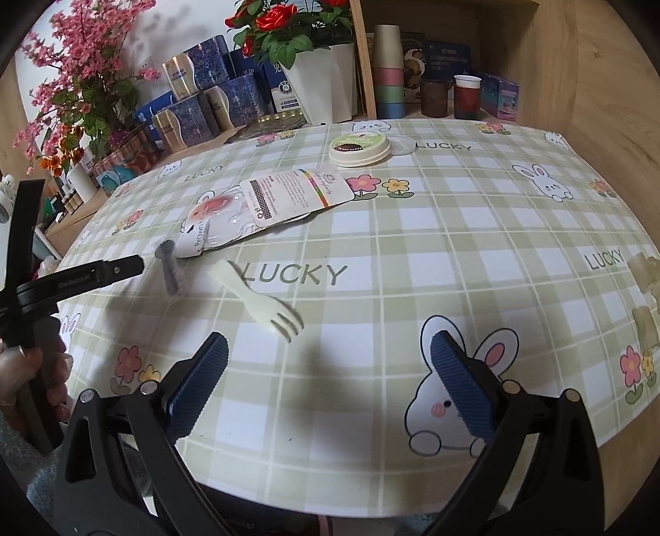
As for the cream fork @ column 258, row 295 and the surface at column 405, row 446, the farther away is the cream fork @ column 258, row 295.
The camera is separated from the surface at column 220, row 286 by 217 mm.
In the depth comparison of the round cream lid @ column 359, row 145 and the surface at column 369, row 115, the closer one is the round cream lid @ column 359, row 145.
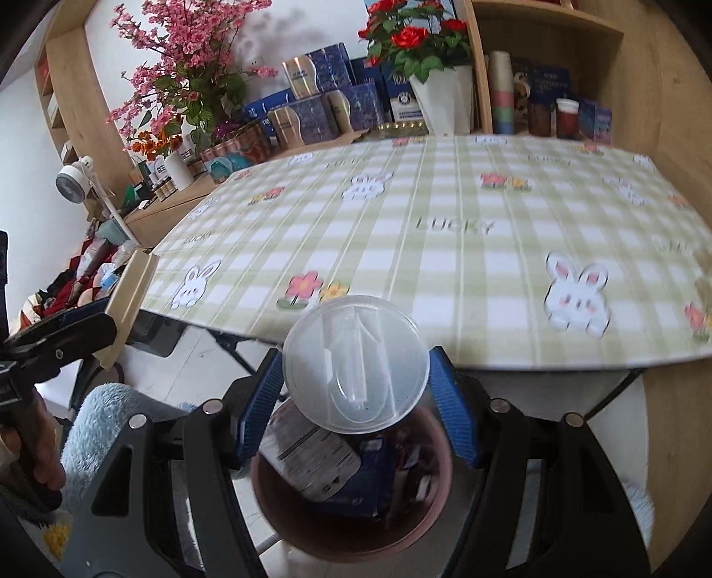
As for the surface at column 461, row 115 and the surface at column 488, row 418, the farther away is the surface at column 461, row 115.
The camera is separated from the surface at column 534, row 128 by 529 mm.
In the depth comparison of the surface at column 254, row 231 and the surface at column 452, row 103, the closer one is the surface at column 254, row 231.
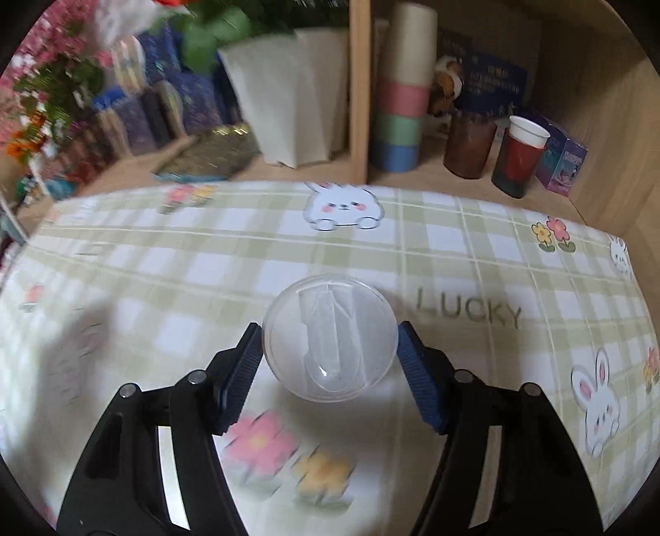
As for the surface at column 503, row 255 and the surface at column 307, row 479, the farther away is the surface at column 503, row 255.
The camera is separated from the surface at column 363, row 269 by 191 mm.
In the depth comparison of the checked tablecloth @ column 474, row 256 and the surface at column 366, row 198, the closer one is the checked tablecloth @ column 474, row 256.
